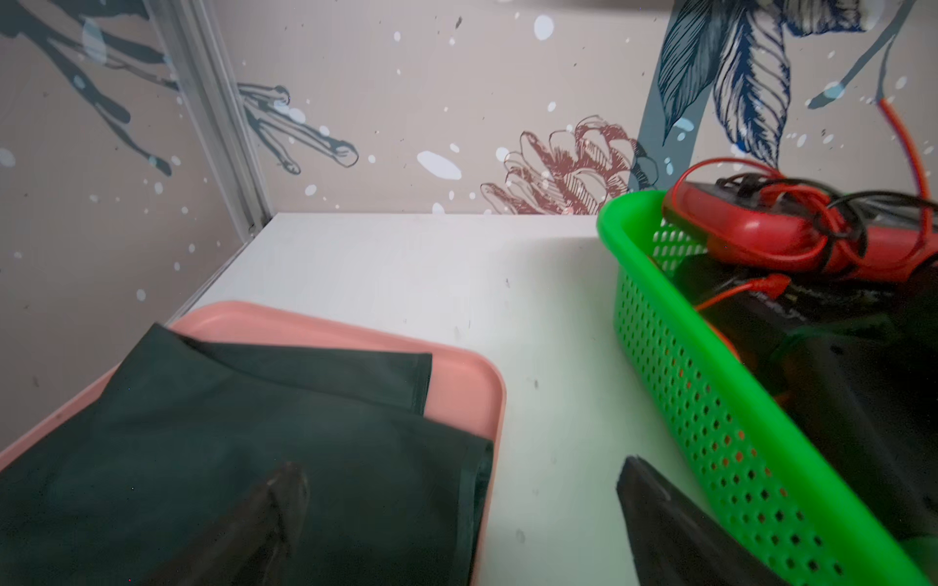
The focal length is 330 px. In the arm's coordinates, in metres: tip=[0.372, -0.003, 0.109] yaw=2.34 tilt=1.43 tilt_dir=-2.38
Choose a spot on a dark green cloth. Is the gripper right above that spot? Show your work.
Dark green cloth: at (243, 426)
Where the gripper would land: (460, 578)
Gap right in the image ≈ -0.125 m
Gap up in the image ≈ 0.063 m
Image right, in the arm's axes = (cos(yaw), sin(yaw)) = (cos(2.34), sin(2.34)) = (-0.696, 0.718)
Image up, in the arm's axes = (-sin(yaw), cos(yaw)) = (-0.718, -0.696)
Move = gap right × image right + gap up × image up = -0.125 × (-0.696, 0.718) + 0.063 × (-0.718, -0.696) = (0.042, -0.134) m
Goal = tip + move = (0.372, -0.003) + (0.042, -0.134) = (0.414, -0.137) m
Length of the move = √(0.042² + (-0.134)²) = 0.140 m
Lined up (within 0.02 m)? 0.140 ≥ 0.02, so no
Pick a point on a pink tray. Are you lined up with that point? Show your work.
Pink tray: at (459, 377)
Where the gripper would land: (460, 578)
Gap right in the image ≈ 0.000 m
Gap up in the image ≈ 0.110 m
Image right, in the arm's axes = (cos(yaw), sin(yaw)) = (cos(2.34), sin(2.34)) = (-0.696, 0.718)
Image up, in the arm's axes = (-sin(yaw), cos(yaw)) = (-0.718, -0.696)
Move = gap right × image right + gap up × image up = 0.000 × (-0.696, 0.718) + 0.110 × (-0.718, -0.696) = (-0.079, -0.077) m
Goal = tip + move = (0.372, -0.003) + (-0.079, -0.077) = (0.293, -0.080) m
Length of the move = √((-0.079)² + (-0.077)²) = 0.110 m
Lined up (within 0.02 m)? 0.110 ≥ 0.02, so no
